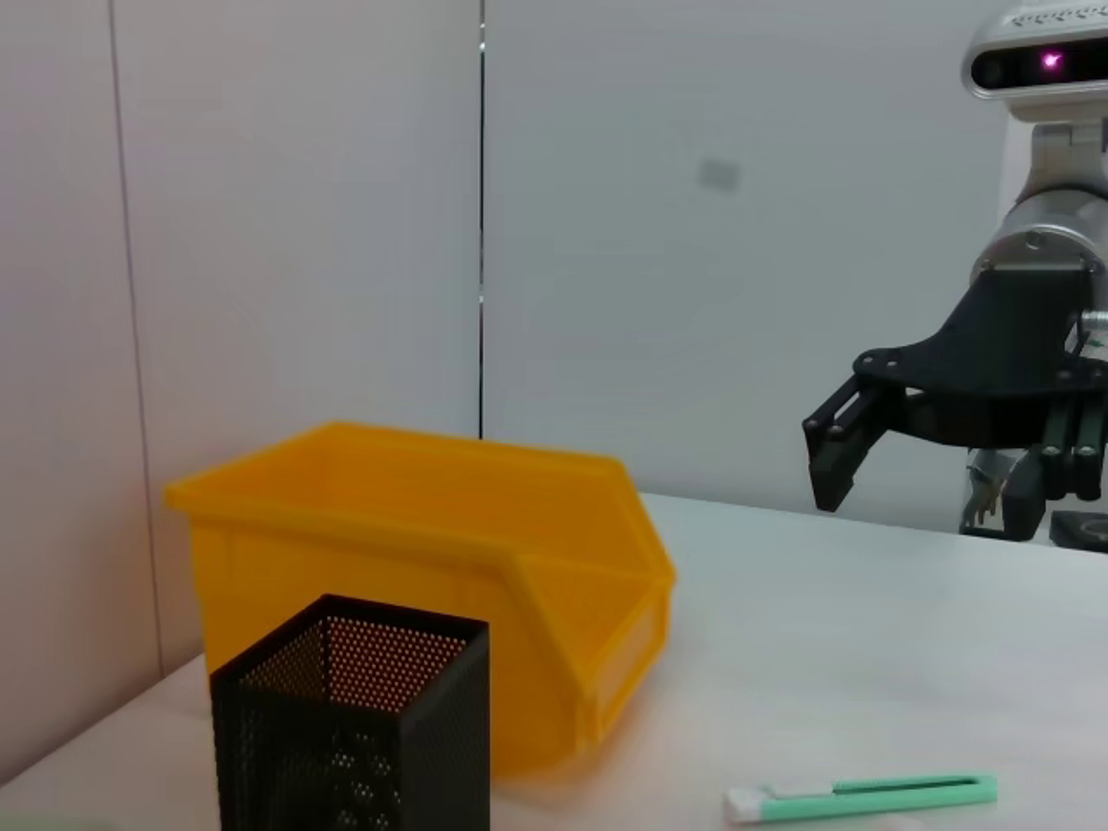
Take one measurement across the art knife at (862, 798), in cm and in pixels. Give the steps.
Real size ≈ 12.5 cm
Edges: (726, 807), (995, 790)
Apparent size = sqrt((995 - 726)^2 + (807 - 790)^2) = 270 px
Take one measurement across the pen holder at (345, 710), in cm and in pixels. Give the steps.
Real size ≈ 9.9 cm
Edges: (212, 713), (489, 713)
Apparent size = 489 - 212 = 277 px
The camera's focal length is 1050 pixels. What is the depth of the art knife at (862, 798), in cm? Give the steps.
Depth = focal length * real size / apparent size = 1050 * 12.5 / 270 = 48.6 cm
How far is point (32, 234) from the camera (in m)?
0.47
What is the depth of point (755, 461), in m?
0.87
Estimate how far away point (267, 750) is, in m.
0.35
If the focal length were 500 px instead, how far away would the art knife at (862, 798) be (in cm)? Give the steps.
Depth = focal length * real size / apparent size = 500 * 12.5 / 270 = 23.1 cm
